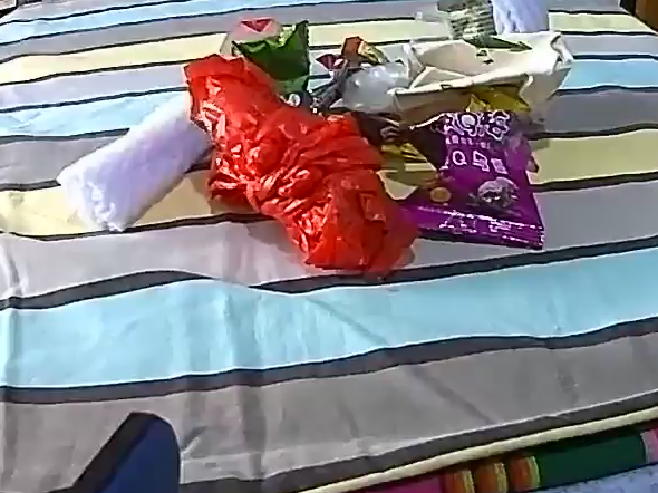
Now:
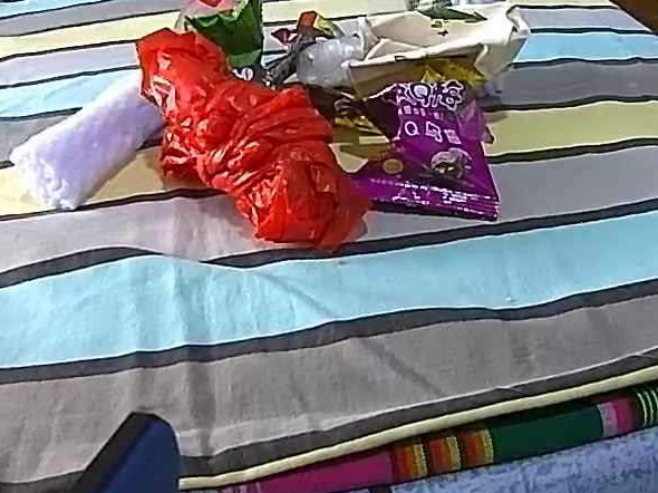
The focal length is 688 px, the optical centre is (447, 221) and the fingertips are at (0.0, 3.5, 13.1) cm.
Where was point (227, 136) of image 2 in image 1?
[277, 163]
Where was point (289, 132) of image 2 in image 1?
[339, 161]
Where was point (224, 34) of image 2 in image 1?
[271, 59]
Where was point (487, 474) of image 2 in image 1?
out of view
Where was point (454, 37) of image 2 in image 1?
[499, 66]
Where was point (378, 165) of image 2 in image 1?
[426, 193]
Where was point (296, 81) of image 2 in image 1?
[343, 108]
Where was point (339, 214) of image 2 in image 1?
[388, 242]
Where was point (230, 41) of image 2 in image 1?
[277, 67]
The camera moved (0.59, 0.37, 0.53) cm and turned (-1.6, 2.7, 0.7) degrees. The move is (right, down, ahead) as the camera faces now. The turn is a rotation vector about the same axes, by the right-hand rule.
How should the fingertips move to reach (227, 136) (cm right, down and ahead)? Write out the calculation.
In image 1: (277, 163)
Lens distortion: too large to triangulate
Depth by eye ≈ 25.9 cm
Right of the camera ≈ -8.6 cm
Down from the camera ≈ -3.3 cm
Offset = (right, down, depth) - fingertips = (-8.6, -3.3, 25.9) - (0.0, 3.5, 13.1) = (-8.6, -6.8, 12.8) cm
Between the fingers? no
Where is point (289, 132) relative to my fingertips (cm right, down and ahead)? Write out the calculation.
In image 1: (339, 161)
Lens distortion: too large to triangulate
Depth by eye ≈ 26.3 cm
Right of the camera ≈ -6.2 cm
Down from the camera ≈ -3.5 cm
Offset = (right, down, depth) - fingertips = (-6.2, -3.5, 26.3) - (0.0, 3.5, 13.1) = (-6.2, -7.0, 13.2) cm
Between the fingers? no
